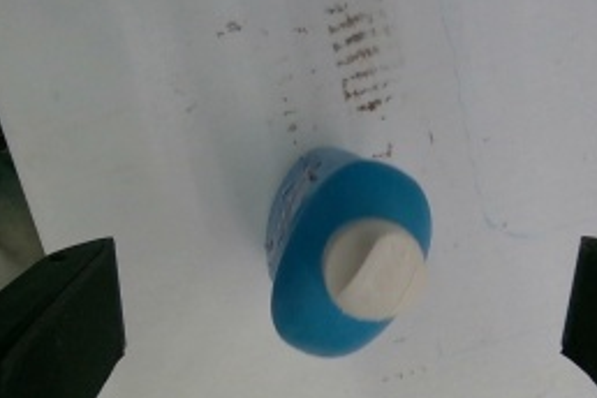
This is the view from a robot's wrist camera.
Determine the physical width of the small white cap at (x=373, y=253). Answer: Maybe 1.3 inches.
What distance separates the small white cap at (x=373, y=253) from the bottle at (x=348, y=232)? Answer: It's about 0.5 inches.
